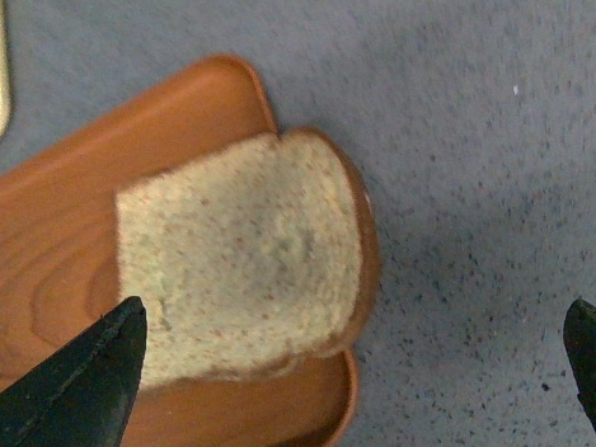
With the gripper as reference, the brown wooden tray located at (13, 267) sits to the left.
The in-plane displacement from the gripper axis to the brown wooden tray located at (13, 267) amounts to 20.5cm left and 13.2cm down.
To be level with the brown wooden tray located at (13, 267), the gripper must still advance 18.5cm.
